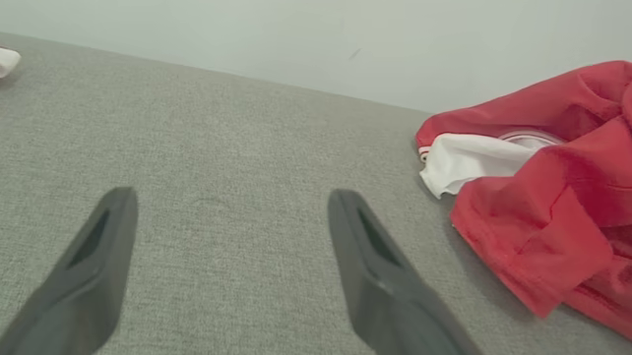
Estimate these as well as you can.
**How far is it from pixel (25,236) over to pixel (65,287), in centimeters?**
17.3 cm.

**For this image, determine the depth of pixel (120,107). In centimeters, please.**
33.4 cm.

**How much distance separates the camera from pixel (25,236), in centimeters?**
21.1 cm.

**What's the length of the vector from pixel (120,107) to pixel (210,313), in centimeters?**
19.1 cm.

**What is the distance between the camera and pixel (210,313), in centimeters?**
21.6 cm.

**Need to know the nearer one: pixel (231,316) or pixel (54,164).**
Pixel (231,316).

